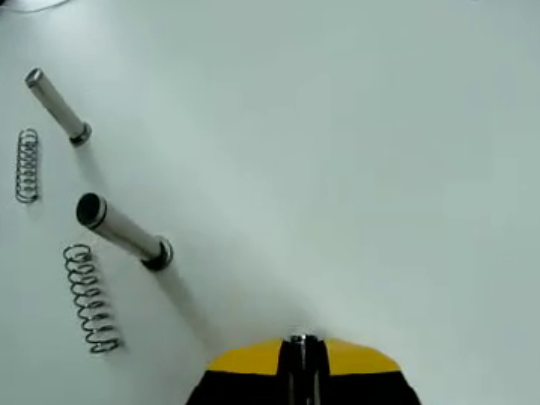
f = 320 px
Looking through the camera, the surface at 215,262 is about 139 millimetres away.
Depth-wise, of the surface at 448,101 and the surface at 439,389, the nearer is the surface at 439,389.
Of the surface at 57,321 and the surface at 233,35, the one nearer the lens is the surface at 57,321.
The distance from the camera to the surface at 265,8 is 210 millimetres.
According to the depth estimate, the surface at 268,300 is 131 millimetres from the camera.
